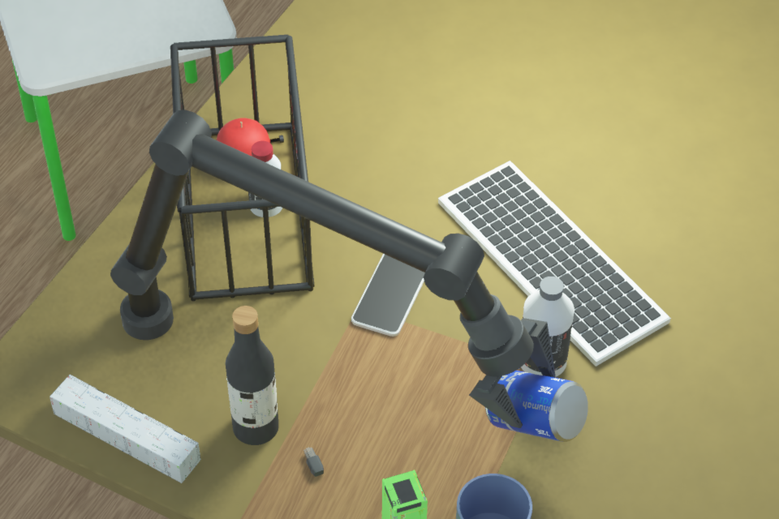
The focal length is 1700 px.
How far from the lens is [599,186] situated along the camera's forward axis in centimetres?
248.1

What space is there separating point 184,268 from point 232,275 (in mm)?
101

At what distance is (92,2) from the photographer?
136.29 inches

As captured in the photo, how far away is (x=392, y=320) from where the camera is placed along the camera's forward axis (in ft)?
7.57

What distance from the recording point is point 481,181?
2.46 metres

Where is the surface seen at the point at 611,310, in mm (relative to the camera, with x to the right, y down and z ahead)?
(302, 69, 2310)

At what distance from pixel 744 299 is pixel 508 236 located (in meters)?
0.34

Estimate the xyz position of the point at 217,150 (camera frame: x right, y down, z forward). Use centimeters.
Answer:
(-19.9, -12.7, 197.5)

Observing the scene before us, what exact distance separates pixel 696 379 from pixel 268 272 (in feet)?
1.94

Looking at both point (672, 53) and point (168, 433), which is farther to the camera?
point (672, 53)

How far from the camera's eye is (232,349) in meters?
2.07

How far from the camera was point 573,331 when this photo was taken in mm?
2290

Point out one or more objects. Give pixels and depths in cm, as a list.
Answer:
- phone [389, 297]: 233.3 cm
- can [544, 405]: 203.5 cm

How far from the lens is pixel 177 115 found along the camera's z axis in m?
2.00

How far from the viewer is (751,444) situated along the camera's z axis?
2189 mm

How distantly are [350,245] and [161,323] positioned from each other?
0.988 feet

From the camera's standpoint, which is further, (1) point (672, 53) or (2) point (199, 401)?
(1) point (672, 53)

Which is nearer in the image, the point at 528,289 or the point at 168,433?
the point at 168,433
